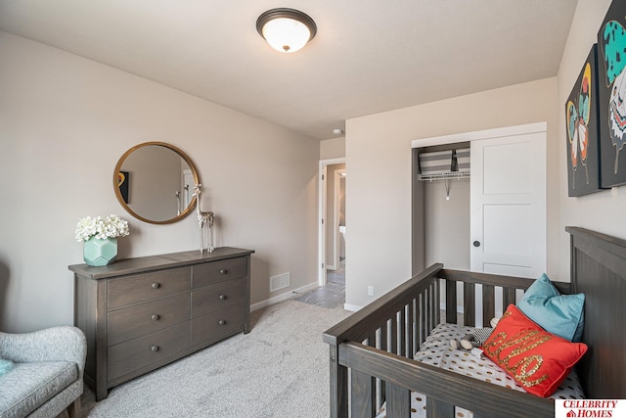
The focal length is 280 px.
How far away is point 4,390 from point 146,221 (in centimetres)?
145

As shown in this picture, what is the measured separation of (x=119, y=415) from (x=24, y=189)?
5.30 feet

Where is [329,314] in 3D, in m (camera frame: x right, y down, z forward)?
(0.19, 1.27, 3.43)

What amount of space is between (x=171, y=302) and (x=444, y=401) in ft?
6.86

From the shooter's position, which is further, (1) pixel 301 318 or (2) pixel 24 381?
(1) pixel 301 318

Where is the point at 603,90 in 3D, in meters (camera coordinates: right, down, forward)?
(1.06, -0.43, 1.04)

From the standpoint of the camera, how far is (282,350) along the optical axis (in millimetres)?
2537

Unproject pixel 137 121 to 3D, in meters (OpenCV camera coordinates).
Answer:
(-1.55, -0.77, 2.52)

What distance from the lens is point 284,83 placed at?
2605 millimetres

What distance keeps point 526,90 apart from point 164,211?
354 cm

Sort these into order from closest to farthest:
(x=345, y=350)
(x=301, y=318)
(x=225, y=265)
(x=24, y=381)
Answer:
(x=345, y=350) < (x=24, y=381) < (x=225, y=265) < (x=301, y=318)

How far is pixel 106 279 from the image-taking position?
191 cm

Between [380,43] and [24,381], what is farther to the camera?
[380,43]

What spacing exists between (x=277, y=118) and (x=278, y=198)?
1.05 m

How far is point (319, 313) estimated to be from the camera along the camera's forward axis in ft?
11.3

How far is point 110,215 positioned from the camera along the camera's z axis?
2.31 m

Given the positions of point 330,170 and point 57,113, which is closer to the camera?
point 57,113

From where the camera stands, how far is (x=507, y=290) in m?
1.95

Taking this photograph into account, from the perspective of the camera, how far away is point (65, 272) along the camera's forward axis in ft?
6.97

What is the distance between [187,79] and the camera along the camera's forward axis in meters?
2.55

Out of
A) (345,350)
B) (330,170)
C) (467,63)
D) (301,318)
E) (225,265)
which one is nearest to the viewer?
(345,350)

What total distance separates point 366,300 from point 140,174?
2796 mm

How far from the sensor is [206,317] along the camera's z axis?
252 cm
